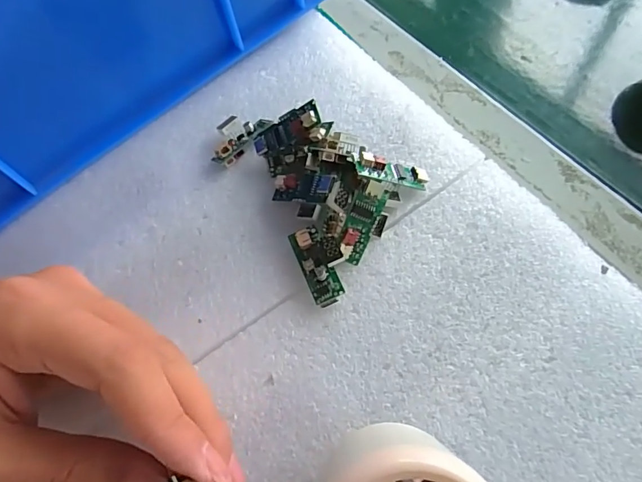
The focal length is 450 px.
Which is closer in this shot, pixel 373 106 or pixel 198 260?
pixel 198 260

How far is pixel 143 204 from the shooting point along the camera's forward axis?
238 mm

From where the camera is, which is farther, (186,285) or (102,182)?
(102,182)

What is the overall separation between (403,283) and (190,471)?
4.56 inches

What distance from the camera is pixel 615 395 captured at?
0.582 feet

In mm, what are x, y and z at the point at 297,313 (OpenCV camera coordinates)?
(-11, 33, 202)

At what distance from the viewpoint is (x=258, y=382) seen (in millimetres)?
190

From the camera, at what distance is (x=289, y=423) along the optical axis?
182 mm

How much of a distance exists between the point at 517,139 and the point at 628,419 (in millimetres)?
167

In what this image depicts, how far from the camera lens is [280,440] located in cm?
18.0

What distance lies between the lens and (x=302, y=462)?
0.578 feet

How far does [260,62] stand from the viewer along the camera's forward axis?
278mm

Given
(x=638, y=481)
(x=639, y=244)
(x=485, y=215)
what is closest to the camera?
(x=638, y=481)

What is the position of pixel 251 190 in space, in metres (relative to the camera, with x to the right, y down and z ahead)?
(-0.037, -0.027, 0.235)

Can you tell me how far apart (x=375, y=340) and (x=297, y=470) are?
0.198 ft

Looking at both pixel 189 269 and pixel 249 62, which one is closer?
pixel 189 269

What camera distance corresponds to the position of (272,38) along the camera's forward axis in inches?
11.19

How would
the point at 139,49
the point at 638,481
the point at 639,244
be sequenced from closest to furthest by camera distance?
the point at 638,481 → the point at 639,244 → the point at 139,49

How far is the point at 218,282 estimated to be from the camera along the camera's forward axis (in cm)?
21.4

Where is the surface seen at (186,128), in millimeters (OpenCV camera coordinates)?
(-78, -65, 257)

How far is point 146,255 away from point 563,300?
0.197 m

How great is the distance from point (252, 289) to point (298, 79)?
0.442ft

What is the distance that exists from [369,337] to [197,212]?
10.8 cm
